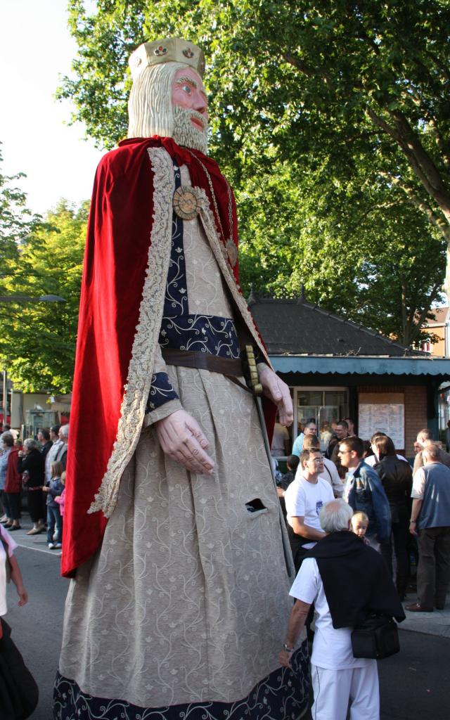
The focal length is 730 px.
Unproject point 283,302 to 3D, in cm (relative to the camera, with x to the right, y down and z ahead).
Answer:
(147, -144, 1841)

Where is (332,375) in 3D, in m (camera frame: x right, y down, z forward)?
(2.24, 0.31, 15.20)

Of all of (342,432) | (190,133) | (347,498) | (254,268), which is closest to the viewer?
(190,133)

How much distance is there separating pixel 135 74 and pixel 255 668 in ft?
9.22

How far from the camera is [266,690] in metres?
3.09

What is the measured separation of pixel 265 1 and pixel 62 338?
14935 millimetres

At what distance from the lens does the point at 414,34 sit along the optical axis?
40.1 feet

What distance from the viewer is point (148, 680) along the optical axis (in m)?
2.86

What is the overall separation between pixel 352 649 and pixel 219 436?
1.34 metres

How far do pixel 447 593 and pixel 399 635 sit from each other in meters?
2.17

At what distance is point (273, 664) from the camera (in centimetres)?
317

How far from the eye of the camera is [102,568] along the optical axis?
9.84 ft

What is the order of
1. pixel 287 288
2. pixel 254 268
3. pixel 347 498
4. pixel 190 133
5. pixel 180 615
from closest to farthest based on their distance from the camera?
pixel 180 615, pixel 190 133, pixel 347 498, pixel 287 288, pixel 254 268

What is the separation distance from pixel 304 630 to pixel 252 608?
476 mm

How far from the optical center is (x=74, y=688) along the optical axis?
120 inches

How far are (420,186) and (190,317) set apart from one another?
15.3 m

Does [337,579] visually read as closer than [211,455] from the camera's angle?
No

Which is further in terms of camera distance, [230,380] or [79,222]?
[79,222]

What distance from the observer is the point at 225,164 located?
15.1 m

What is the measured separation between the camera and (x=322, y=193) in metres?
16.5

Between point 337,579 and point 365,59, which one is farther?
point 365,59

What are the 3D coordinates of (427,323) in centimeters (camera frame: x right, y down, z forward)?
(881, -161, 3198)

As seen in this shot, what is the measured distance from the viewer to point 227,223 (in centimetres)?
360
